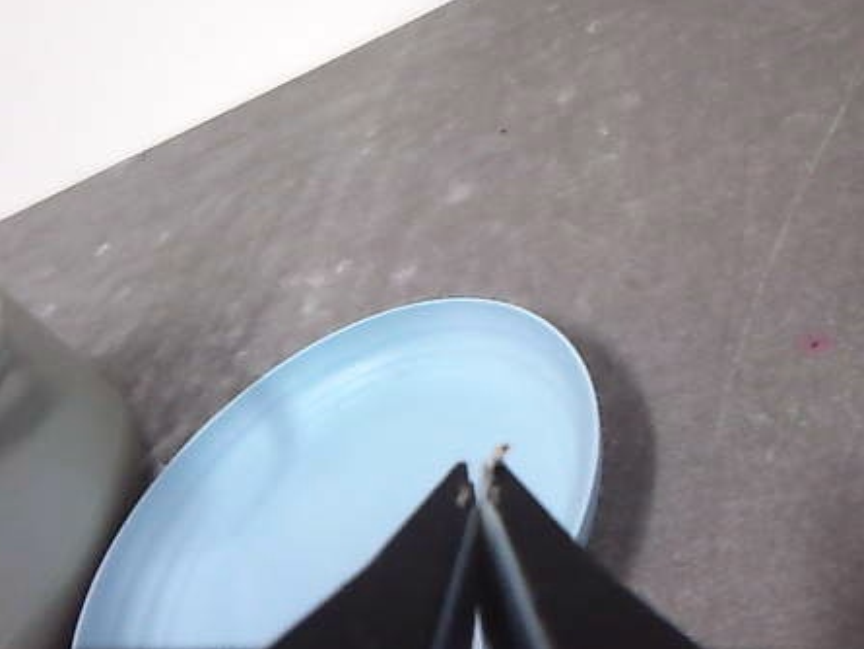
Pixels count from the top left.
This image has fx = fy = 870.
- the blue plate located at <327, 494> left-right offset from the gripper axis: Left: 2.3 in.
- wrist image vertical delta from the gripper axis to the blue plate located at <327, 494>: Down: 4.5 in.
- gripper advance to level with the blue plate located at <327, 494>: 6.9 in.
